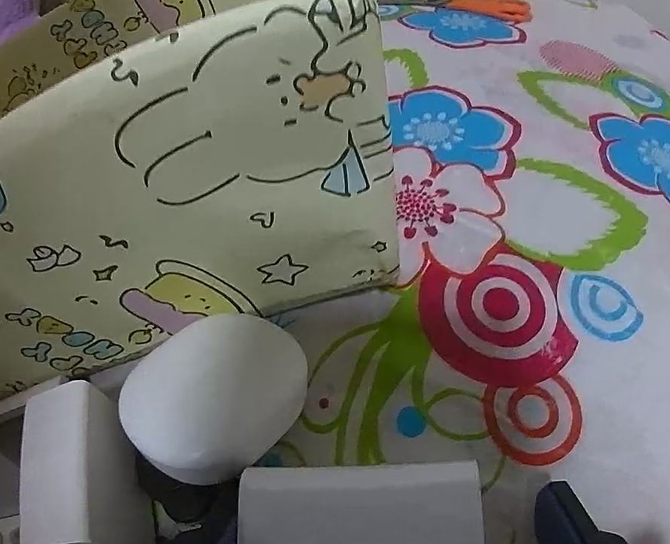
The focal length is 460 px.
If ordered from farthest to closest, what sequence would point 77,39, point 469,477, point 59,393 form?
point 77,39 > point 59,393 > point 469,477

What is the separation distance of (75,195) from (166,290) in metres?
0.041

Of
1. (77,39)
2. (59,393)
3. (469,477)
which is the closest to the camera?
(469,477)

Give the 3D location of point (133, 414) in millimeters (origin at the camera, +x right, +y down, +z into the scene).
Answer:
(-54, 35, 109)

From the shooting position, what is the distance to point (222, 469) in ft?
0.343

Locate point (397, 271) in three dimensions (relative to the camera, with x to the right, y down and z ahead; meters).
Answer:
(0.020, 0.000, 0.147)

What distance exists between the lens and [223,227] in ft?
0.364

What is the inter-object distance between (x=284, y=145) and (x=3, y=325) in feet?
0.322

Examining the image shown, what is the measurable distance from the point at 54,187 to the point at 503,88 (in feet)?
0.697

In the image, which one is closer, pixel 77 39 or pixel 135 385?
pixel 135 385

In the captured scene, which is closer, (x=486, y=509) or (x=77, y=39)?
(x=486, y=509)

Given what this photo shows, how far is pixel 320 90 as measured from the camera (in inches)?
3.54

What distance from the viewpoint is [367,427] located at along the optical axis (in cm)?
12.5

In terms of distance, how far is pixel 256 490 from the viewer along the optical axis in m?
0.094

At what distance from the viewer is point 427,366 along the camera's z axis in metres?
0.133

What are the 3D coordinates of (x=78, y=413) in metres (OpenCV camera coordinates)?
(-0.070, 0.033, 0.105)

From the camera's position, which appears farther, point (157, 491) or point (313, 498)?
point (157, 491)

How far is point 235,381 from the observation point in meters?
0.119

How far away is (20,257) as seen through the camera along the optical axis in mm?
97

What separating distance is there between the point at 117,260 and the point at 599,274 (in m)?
0.150

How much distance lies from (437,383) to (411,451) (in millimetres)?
22

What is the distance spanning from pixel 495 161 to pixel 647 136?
91 mm

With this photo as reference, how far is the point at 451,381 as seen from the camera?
0.129 meters
